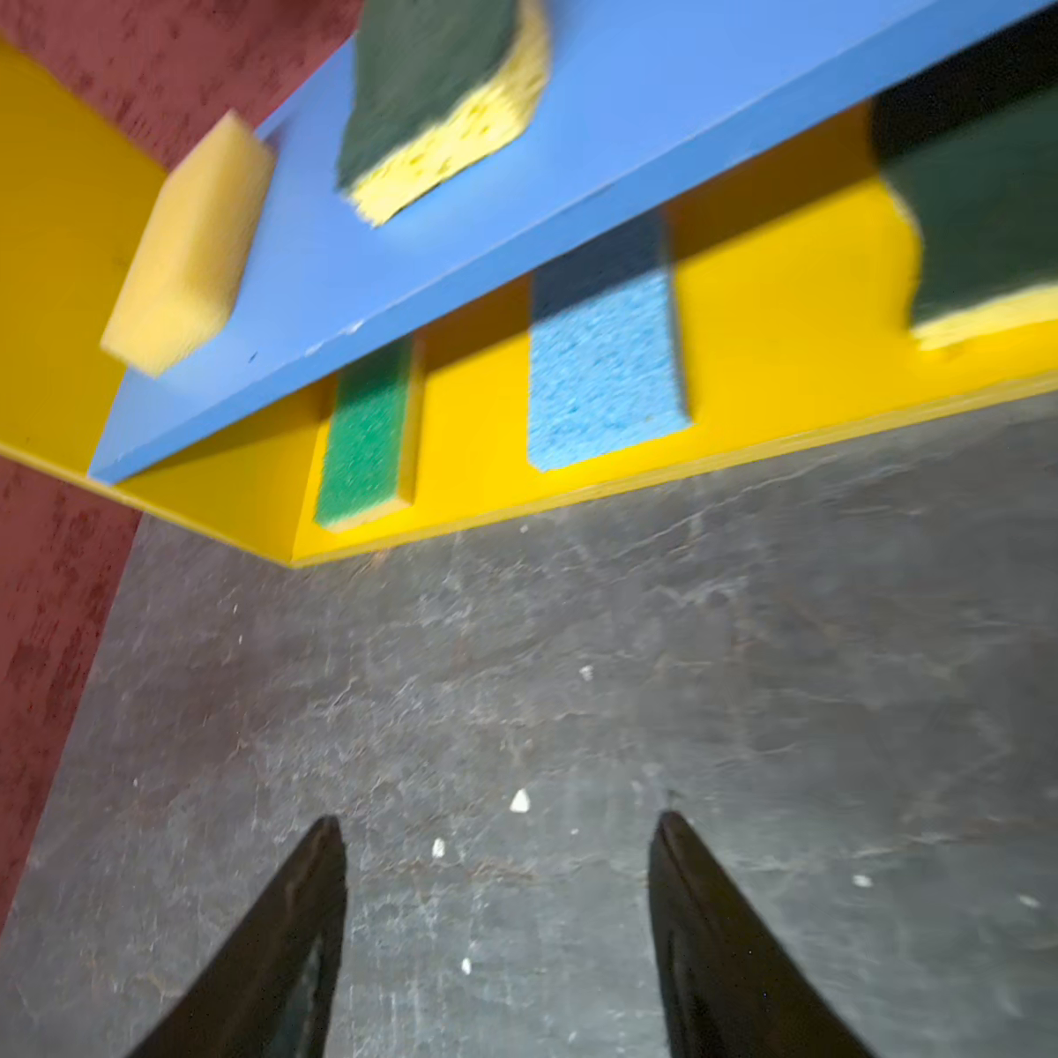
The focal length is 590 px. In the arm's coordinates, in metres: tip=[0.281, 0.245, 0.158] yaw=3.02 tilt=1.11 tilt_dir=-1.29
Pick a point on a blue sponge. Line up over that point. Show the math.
Blue sponge: pixel (607, 394)
Where the gripper would land: (766, 867)
Offset right in the image ≈ -0.025 m
Offset up in the image ≈ 0.177 m
Image right, in the arm's axes = (cos(yaw), sin(yaw)) = (cos(3.02), sin(3.02)) = (-0.993, 0.121)
Image up, in the arm's axes = (-sin(yaw), cos(yaw)) = (-0.121, -0.993)
Move = offset right × image right + offset up × image up = -0.025 × (-0.993, 0.121) + 0.177 × (-0.121, -0.993) = (0.003, -0.179) m
New position = tip + move = (0.281, 0.245) + (0.003, -0.179) = (0.284, 0.066) m
Distance to move = √(0.003² + (-0.179)²) = 0.179 m
Lined up already (within 0.02 m)? 0.179 ≥ 0.02, so no
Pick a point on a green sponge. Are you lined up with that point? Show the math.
Green sponge: pixel (366, 465)
Where the gripper would land: (766, 867)
Offset right in the image ≈ -0.178 m
Offset up in the image ≈ 0.197 m
Image right, in the arm's axes = (cos(yaw), sin(yaw)) = (cos(3.02), sin(3.02)) = (-0.993, 0.121)
Image up, in the arm's axes = (-sin(yaw), cos(yaw)) = (-0.121, -0.993)
Move = offset right × image right + offset up × image up = -0.178 × (-0.993, 0.121) + 0.197 × (-0.121, -0.993) = (0.153, -0.217) m
New position = tip + move = (0.281, 0.245) + (0.153, -0.217) = (0.434, 0.028) m
Distance to move = √(0.153² + (-0.217)²) = 0.266 m
Lined up (within 0.02 m)? 0.266 ≥ 0.02, so no
